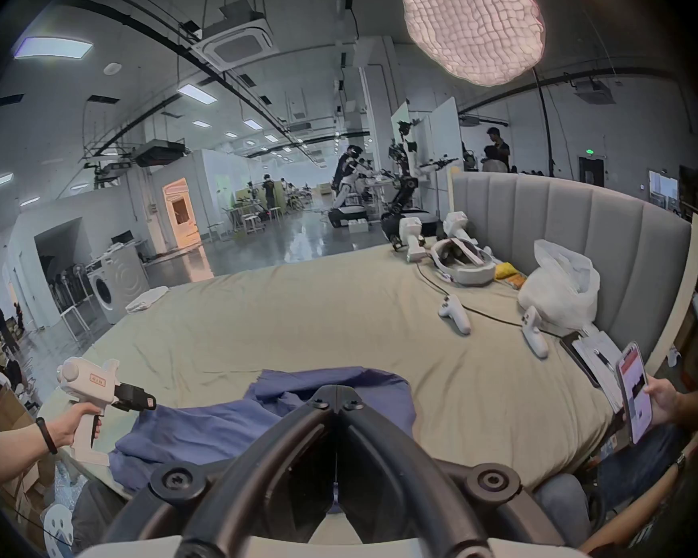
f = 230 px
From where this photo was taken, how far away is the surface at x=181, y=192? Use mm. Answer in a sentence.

The depth of the surface at x=181, y=192 is 5645 mm.

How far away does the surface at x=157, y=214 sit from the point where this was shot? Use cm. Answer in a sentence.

In this image, the depth of the surface at x=157, y=214 is roughly 554.3 cm.

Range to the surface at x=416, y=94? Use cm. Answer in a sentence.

From the lens, the surface at x=416, y=94 is about 499.1 cm away.

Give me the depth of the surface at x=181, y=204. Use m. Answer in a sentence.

The range from the camera to the surface at x=181, y=204 is 5.850 m.

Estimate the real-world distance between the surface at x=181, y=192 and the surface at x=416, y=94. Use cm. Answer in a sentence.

The vector from the surface at x=181, y=192 to the surface at x=416, y=94 has a length of 773.9 cm.

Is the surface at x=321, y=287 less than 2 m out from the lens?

Yes.

